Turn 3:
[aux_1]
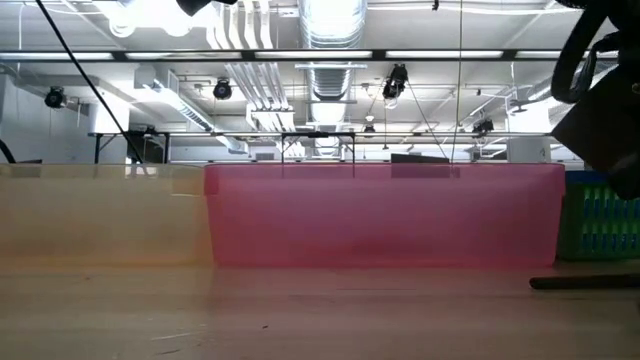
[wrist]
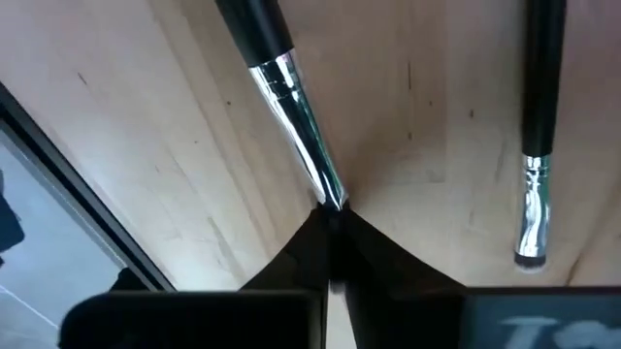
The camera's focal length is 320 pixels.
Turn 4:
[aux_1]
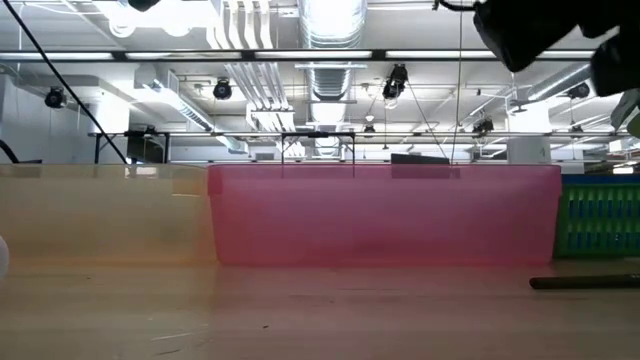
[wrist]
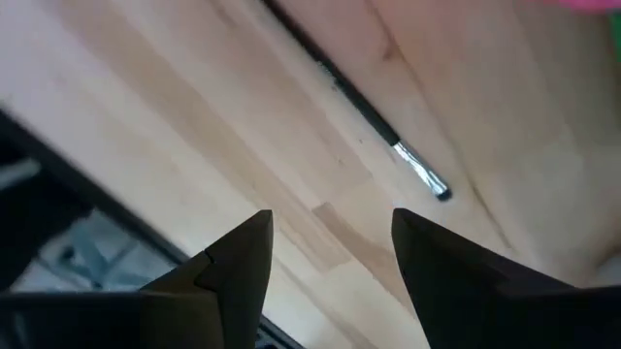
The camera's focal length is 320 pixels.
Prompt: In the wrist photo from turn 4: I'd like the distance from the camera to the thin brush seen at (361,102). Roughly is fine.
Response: 6 inches

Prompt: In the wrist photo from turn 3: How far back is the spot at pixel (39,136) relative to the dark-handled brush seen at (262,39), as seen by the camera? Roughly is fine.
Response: 2 inches

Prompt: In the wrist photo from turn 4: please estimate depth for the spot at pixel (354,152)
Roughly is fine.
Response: 7 inches

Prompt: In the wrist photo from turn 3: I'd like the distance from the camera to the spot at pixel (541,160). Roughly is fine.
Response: 3 inches

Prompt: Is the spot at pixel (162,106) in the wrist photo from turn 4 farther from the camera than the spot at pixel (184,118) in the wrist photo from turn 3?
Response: yes

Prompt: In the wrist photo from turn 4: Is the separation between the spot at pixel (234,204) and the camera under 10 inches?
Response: yes

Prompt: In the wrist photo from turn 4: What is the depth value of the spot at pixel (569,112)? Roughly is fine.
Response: 6 inches

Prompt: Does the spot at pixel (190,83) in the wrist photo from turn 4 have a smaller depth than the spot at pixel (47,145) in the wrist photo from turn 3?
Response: no

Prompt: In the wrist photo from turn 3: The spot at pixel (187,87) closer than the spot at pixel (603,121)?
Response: no

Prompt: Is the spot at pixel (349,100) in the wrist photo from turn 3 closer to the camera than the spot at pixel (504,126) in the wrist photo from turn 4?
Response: yes

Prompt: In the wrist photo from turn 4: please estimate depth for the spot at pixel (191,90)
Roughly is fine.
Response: 6 inches

